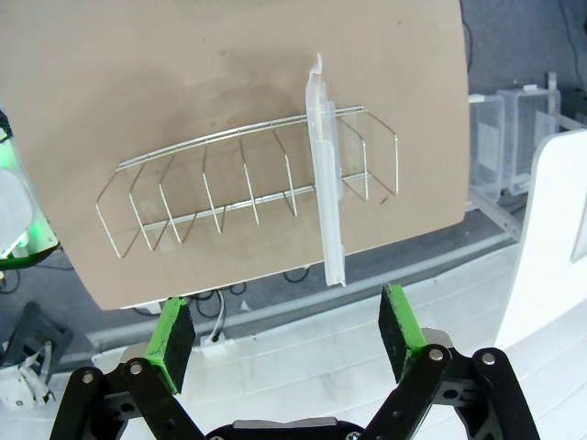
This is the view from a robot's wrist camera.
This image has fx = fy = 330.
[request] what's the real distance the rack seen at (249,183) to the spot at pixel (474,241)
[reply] 1.73 metres
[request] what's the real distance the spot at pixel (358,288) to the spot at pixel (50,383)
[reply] 1.97 metres
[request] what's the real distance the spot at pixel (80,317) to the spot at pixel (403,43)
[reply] 1.89 metres
